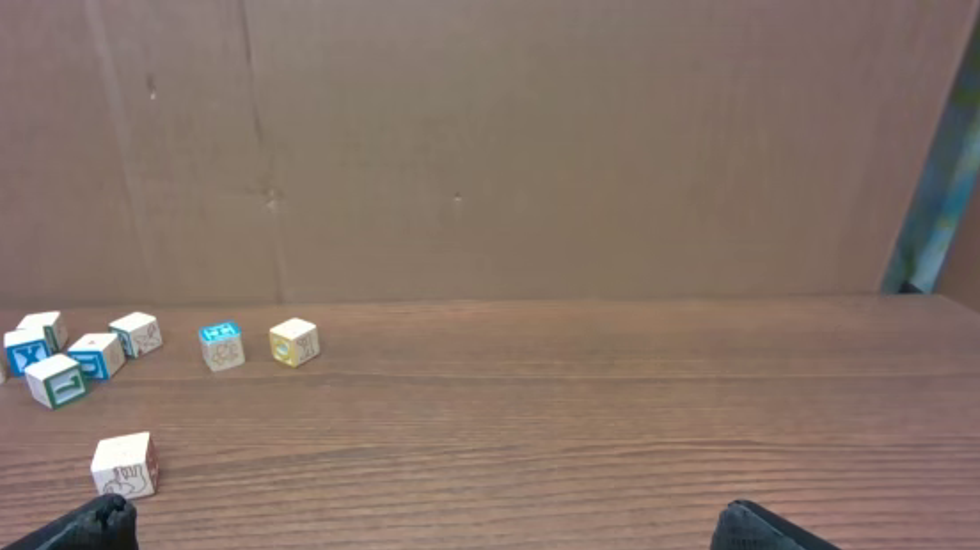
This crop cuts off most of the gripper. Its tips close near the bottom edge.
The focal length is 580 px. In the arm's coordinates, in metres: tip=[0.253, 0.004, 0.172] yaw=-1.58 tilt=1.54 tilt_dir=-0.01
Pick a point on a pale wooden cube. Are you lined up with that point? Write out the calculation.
Pale wooden cube: at (126, 469)
Where the gripper would land, going straight down: below the picture
Offset right in the picture ≈ -0.195 m
Offset up in the picture ≈ 0.204 m
Picture right, in the arm's axes = (cos(yaw), sin(yaw)) = (cos(-1.58), sin(-1.58)) = (-0.009, -1.000)
Picture up, in the arm's axes = (-sin(yaw), cos(yaw)) = (1.000, -0.009)
Move = offset right * picture right + offset up * picture up = -0.195 * (-0.009, -1.000) + 0.204 * (1.000, -0.009) = (0.206, 0.193) m
Target = tip + move = (0.253, 0.004) + (0.206, 0.193) = (0.459, 0.197) m
Length of the move = sqrt(0.206^2 + 0.193^2) = 0.282 m
Lined up (within 0.02 m)? 0.282 >= 0.02, so no
